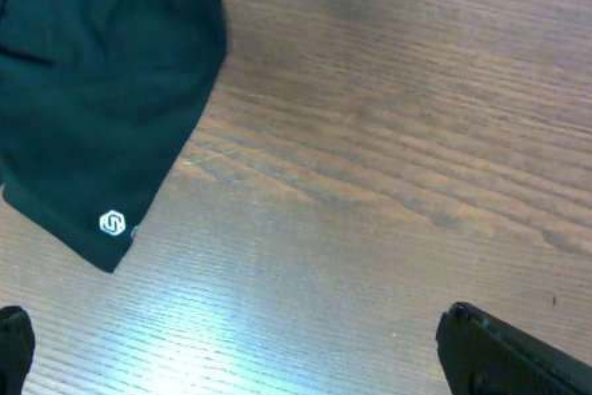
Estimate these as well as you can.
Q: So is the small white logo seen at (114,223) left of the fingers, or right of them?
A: left
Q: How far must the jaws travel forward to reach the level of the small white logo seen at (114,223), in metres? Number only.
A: 0.195
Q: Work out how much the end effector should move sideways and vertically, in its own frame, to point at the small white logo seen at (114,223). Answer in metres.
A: left 0.089; down 0.097
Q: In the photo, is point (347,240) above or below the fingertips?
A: above
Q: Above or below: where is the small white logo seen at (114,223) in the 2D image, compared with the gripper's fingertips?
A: above
